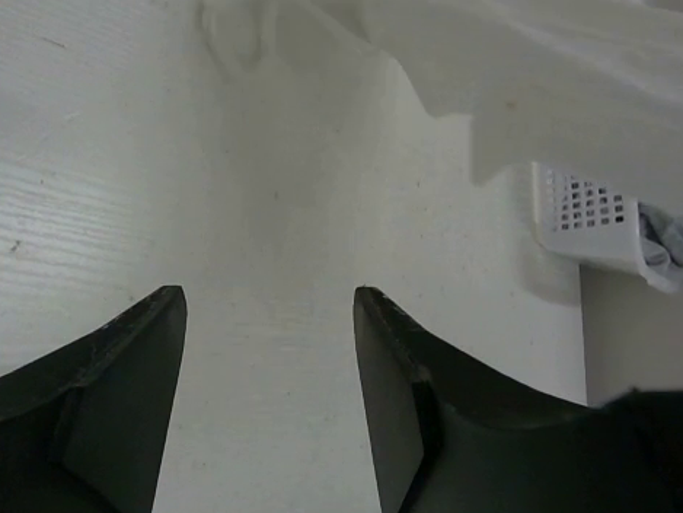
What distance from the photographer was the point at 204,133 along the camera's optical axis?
283 millimetres

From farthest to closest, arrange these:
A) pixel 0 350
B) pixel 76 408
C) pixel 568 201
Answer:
pixel 568 201 > pixel 0 350 > pixel 76 408

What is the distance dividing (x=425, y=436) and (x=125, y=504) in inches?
2.22

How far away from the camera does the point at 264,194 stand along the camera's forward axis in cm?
31.4

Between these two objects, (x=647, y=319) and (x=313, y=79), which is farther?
(x=647, y=319)

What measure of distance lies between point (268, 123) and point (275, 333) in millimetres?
119

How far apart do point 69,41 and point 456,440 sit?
234mm

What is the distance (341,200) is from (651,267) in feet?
1.61

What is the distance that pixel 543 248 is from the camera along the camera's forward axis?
2.176ft

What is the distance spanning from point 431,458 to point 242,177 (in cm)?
24.4

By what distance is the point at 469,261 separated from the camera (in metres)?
0.51

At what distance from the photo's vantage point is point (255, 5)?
0.32 meters

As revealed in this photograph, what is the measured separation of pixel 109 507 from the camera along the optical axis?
0.293ft

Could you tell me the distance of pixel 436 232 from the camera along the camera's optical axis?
0.47 meters

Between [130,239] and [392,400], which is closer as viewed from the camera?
[392,400]

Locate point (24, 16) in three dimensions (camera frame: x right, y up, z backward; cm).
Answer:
(-12.7, 9.6, -21.2)

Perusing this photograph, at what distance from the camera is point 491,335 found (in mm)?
537

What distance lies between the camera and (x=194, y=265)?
27.2 centimetres

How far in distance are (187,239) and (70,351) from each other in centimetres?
17.9

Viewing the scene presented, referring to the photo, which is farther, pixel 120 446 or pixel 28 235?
pixel 28 235

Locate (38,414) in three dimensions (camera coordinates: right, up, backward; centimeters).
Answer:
(-3.7, -1.9, -6.6)

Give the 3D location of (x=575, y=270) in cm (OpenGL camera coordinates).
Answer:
(29.7, -1.7, -75.5)

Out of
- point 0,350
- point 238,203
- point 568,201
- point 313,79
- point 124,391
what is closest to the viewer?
point 124,391
